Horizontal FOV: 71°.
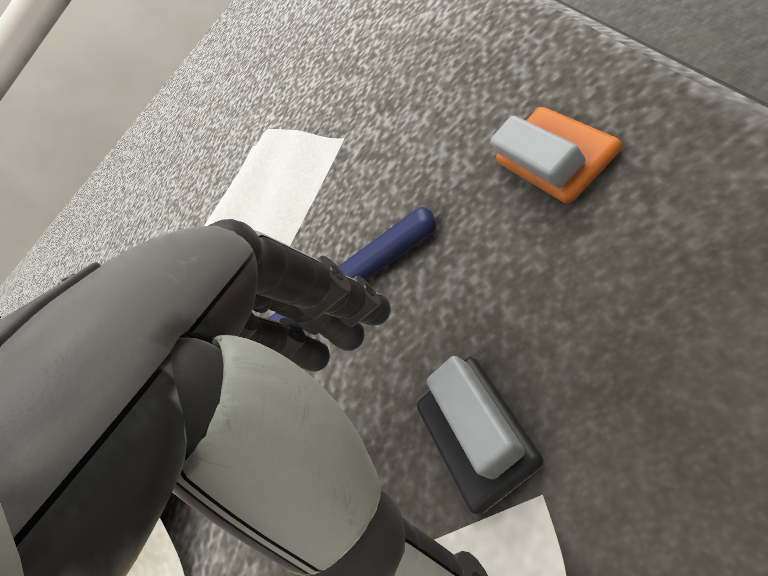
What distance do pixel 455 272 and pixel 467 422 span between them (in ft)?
0.228

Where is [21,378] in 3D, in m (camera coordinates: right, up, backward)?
(-0.039, -0.010, -0.058)

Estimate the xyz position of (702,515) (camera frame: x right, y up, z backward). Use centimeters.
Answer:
(7.5, -5.4, -12.6)

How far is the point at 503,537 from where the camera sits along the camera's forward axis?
15.4cm

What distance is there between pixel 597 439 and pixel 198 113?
49.2 centimetres

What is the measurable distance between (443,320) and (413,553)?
0.388 ft

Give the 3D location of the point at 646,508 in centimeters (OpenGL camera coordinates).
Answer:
(6.6, -5.5, -13.4)

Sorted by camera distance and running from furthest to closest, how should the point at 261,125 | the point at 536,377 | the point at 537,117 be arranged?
the point at 261,125, the point at 537,117, the point at 536,377

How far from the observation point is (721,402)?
134mm

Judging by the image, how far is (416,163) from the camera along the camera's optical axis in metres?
0.259

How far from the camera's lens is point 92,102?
193.1 cm

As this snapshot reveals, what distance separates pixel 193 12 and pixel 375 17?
1.792 meters

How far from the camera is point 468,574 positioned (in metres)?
0.103

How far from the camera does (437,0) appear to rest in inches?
12.41

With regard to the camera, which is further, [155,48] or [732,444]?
[155,48]

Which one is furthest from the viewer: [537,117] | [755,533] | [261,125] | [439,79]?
[261,125]

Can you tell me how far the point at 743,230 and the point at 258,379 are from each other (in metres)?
0.141

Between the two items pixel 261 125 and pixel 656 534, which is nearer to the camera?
pixel 656 534

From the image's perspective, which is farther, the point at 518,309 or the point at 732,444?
the point at 518,309

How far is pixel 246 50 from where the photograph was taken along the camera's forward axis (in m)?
0.511

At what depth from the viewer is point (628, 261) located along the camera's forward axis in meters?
0.166

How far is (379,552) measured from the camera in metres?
0.085

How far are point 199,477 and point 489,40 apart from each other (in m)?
0.254
